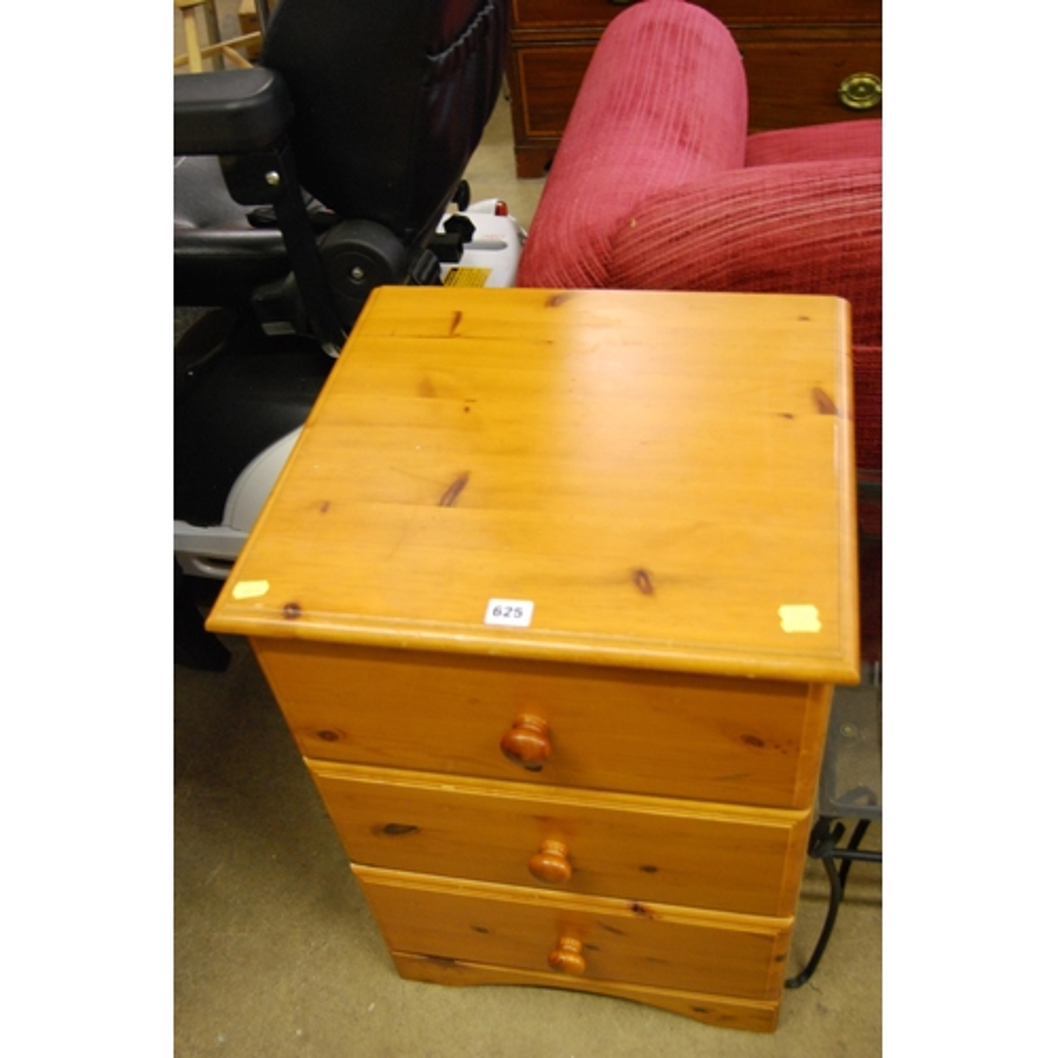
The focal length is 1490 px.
Prompt: Determine the length of the middle drawer at column 570, row 836. Report lengths in m.
Response: 0.41 m

Prompt: Along whichever side is longest, how long is the bottom drawer at column 578, row 934? Report lengths in m.
Response: 0.39 m

Prompt: Of the two, the bottom drawer at column 578, row 934 and the top drawer at column 551, row 720, which one is farther back?
Response: the bottom drawer

Prompt: Could you tell me how far apart the bottom drawer at column 578, row 934 and the top drawer at column 551, row 720 really are? Report lengths in m.
Response: 0.33 m

